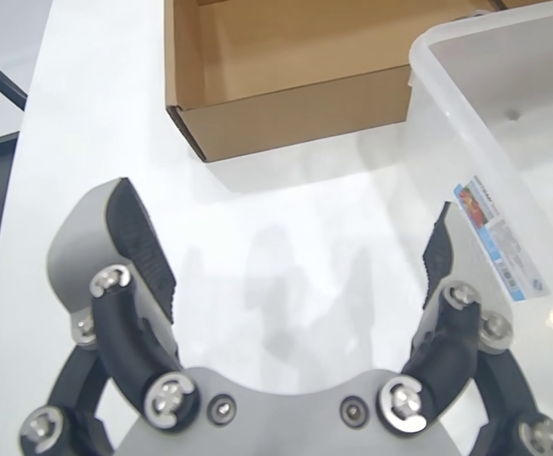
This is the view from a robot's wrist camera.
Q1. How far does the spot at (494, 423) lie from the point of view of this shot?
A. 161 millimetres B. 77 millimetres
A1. B. 77 millimetres

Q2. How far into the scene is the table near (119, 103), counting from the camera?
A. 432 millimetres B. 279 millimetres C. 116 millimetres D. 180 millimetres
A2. B. 279 millimetres

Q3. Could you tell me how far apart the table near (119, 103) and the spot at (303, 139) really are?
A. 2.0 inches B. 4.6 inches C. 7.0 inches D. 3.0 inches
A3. C. 7.0 inches

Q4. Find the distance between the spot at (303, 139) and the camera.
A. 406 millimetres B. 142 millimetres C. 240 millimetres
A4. C. 240 millimetres

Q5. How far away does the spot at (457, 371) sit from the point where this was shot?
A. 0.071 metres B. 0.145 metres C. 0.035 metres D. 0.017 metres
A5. A. 0.071 metres

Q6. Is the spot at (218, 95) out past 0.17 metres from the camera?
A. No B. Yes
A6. B. Yes

